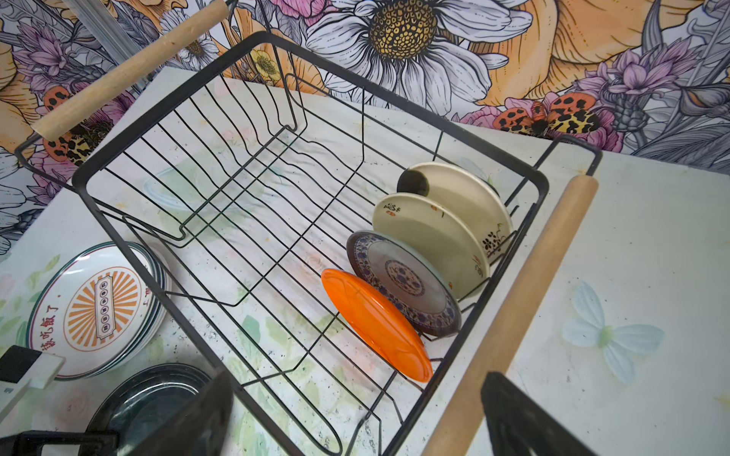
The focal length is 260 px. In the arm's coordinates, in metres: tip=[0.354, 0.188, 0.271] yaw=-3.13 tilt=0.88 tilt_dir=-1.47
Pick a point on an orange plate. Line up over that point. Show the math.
Orange plate: at (373, 317)
Where the gripper would land: (375, 368)
Error right in the image ≈ 0.004 m
Error up in the image ≈ 0.044 m
Image right, in the arm's axes = (cos(yaw), sin(yaw)) = (cos(-3.13), sin(-3.13)) = (-1.000, -0.012)
Image up, in the arm's axes = (-sin(yaw), cos(yaw)) = (0.012, -1.000)
Move = error right × image right + error up × image up = 0.004 × (-1.000, -0.012) + 0.044 × (0.012, -1.000) = (-0.003, -0.044) m
Goal = tip + move = (0.354, 0.188) + (-0.003, -0.044) = (0.351, 0.144) m
Length of the move = √((-0.003)² + (-0.044)²) = 0.044 m
Lined up before the move (within 0.02 m)? 0.044 ≥ 0.02, so no
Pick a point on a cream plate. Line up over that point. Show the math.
Cream plate: at (409, 217)
Where the gripper would land: (375, 368)
Error right in the image ≈ 0.046 m
Error up in the image ≈ 0.147 m
Image right, in the arm's axes = (cos(yaw), sin(yaw)) = (cos(-3.13), sin(-3.13)) = (-1.000, -0.012)
Image up, in the arm's axes = (-sin(yaw), cos(yaw)) = (0.012, -1.000)
Move = error right × image right + error up × image up = 0.046 × (-1.000, -0.012) + 0.147 × (0.012, -1.000) = (-0.044, -0.148) m
Goal = tip + move = (0.354, 0.188) + (-0.044, -0.148) = (0.310, 0.040) m
Length of the move = √((-0.044)² + (-0.148)²) = 0.154 m
Lined up before the move (within 0.02 m)? 0.154 ≥ 0.02, so no
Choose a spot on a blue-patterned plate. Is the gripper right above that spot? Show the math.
Blue-patterned plate: at (386, 263)
Where the gripper would land: (375, 368)
Error right in the image ≈ 0.019 m
Error up in the image ≈ 0.108 m
Image right, in the arm's axes = (cos(yaw), sin(yaw)) = (cos(-3.13), sin(-3.13)) = (-1.000, -0.012)
Image up, in the arm's axes = (-sin(yaw), cos(yaw)) = (0.012, -1.000)
Move = error right × image right + error up × image up = 0.019 × (-1.000, -0.012) + 0.108 × (0.012, -1.000) = (-0.018, -0.108) m
Goal = tip + move = (0.354, 0.188) + (-0.018, -0.108) = (0.336, 0.080) m
Length of the move = √((-0.018)² + (-0.108)²) = 0.109 m
Lined up (within 0.02 m)? 0.109 ≥ 0.02, so no
